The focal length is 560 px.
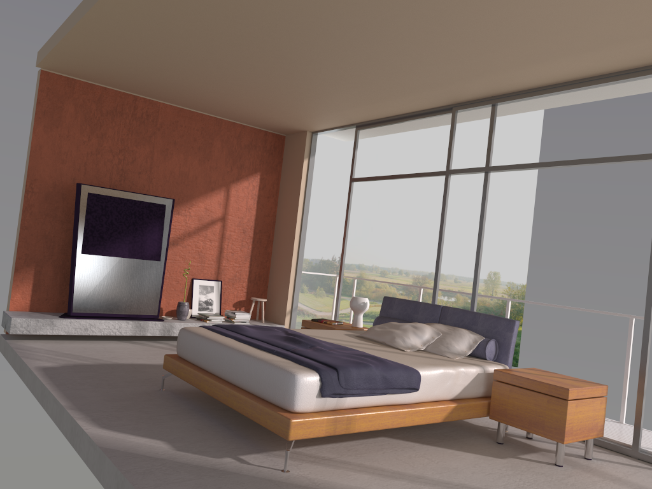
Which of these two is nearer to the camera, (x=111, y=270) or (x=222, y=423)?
(x=222, y=423)

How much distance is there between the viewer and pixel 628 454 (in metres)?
4.45

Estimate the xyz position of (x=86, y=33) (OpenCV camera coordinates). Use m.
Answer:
(-2.28, -2.01, 5.38)

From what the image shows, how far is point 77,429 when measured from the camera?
12.3 ft

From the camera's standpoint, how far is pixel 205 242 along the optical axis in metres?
8.07

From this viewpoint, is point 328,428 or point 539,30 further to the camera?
point 539,30

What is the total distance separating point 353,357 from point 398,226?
2143 centimetres

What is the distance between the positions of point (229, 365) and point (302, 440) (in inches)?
28.9

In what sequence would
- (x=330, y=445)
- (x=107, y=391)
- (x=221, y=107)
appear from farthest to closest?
(x=221, y=107)
(x=107, y=391)
(x=330, y=445)

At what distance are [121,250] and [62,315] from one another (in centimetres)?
101

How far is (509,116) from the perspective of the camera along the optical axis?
82.6 ft

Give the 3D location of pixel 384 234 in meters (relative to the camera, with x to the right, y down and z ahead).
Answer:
(2.62, -0.44, 25.16)

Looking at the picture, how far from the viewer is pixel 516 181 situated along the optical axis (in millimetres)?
25051

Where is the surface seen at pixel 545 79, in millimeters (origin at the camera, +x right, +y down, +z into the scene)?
(2035, -1523, 5223)

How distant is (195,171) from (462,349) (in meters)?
4.70

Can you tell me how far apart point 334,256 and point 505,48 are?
2071 cm

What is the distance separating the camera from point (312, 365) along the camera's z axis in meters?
3.62

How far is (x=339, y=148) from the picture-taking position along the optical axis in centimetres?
2538

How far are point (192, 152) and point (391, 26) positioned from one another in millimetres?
4195

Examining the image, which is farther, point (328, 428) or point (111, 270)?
point (111, 270)

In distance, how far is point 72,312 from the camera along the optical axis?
6.57 meters

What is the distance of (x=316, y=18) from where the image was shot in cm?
447

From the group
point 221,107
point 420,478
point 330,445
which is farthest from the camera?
point 221,107
